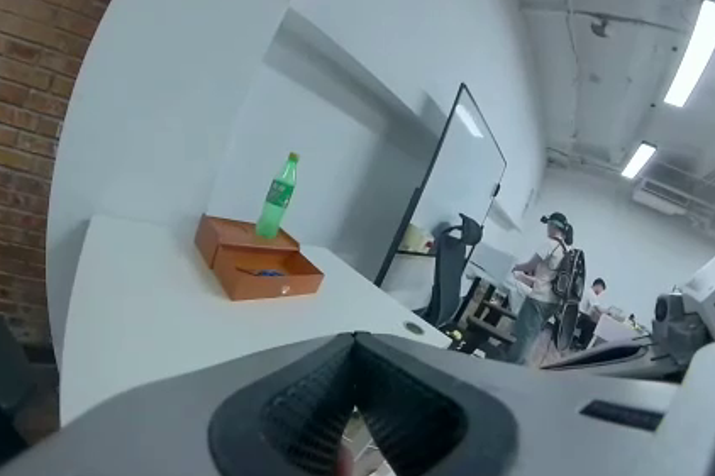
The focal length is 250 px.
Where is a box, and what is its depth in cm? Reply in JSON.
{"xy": [229, 246], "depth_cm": 53.7}
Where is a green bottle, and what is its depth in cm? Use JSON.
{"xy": [282, 188], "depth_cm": 64.2}
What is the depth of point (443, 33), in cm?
107.7
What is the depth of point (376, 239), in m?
1.566
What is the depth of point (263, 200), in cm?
96.9
